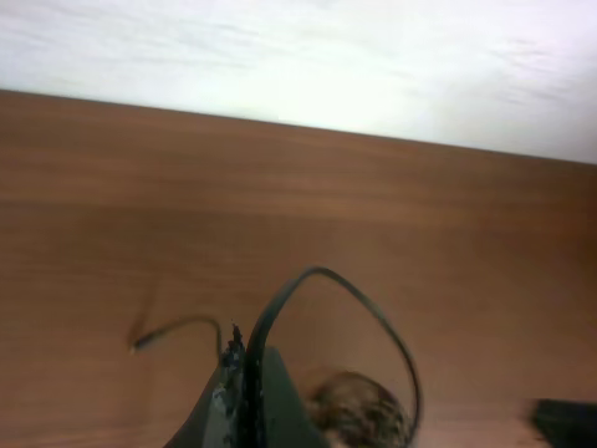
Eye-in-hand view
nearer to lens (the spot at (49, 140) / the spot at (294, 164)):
The spot at (49, 140).
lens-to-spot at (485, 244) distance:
25.3 in.
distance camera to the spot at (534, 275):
25.6 in.
